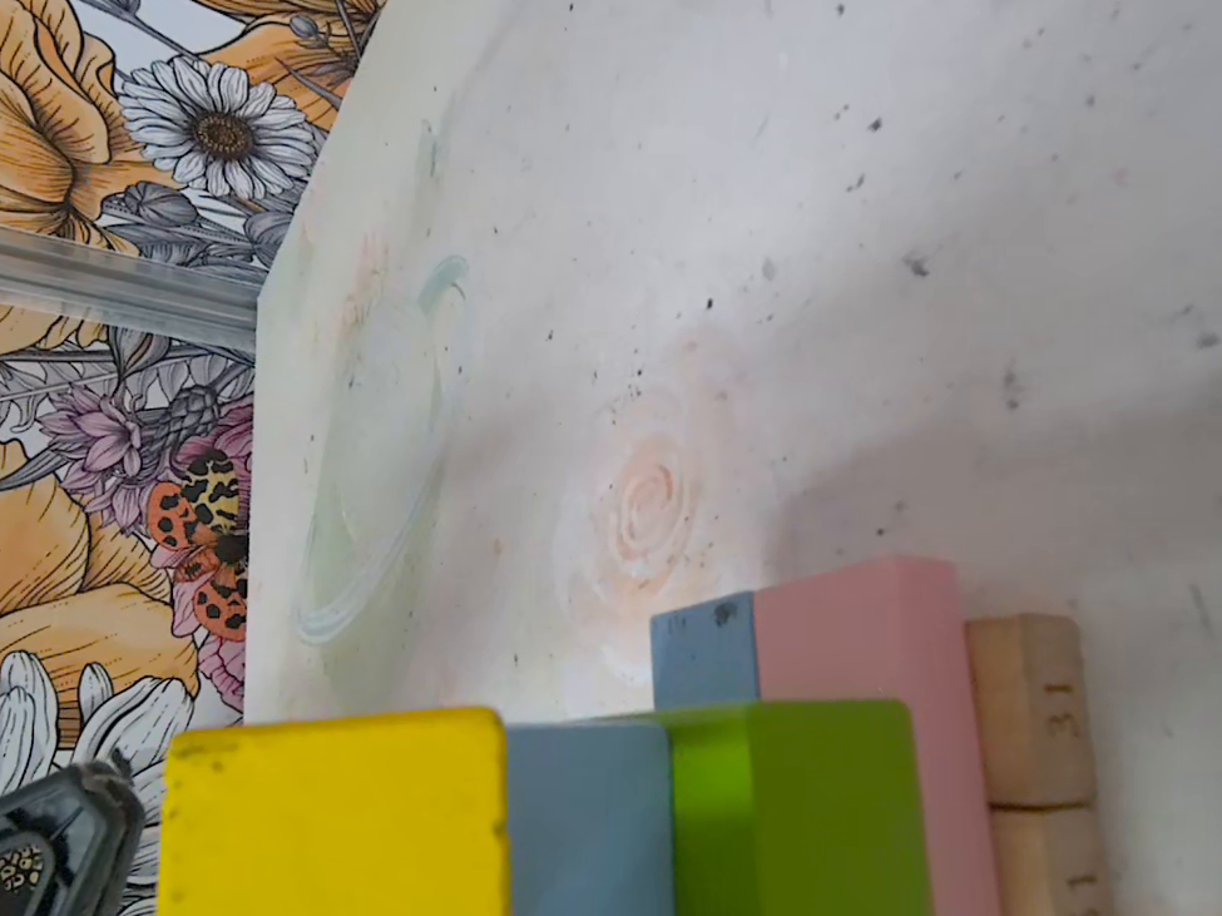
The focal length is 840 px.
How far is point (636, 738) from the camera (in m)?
0.106
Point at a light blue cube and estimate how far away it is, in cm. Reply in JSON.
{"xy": [584, 775], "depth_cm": 10.1}
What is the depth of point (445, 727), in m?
0.084
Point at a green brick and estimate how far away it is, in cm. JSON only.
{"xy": [801, 879], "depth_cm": 9.8}
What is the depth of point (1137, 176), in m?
0.121
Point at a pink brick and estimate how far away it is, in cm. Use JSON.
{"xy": [860, 633], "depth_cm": 12.1}
